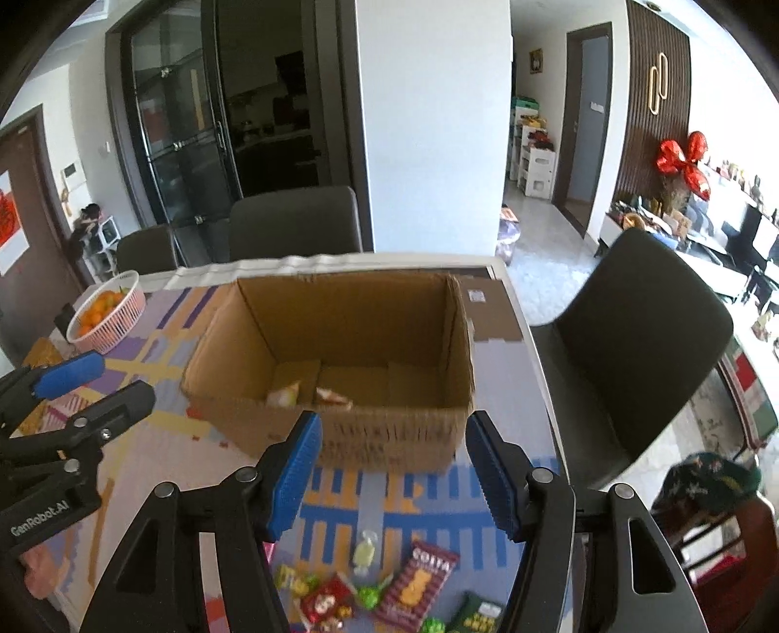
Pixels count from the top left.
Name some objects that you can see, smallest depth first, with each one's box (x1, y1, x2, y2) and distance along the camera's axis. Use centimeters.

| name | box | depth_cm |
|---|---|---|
| brown cardboard box | [182, 271, 474, 472] | 37.3 |
| dark gray chair | [229, 186, 362, 261] | 68.2 |
| white storage drawer | [520, 148, 556, 176] | 263.1 |
| white storage drawer | [519, 172, 552, 200] | 286.3 |

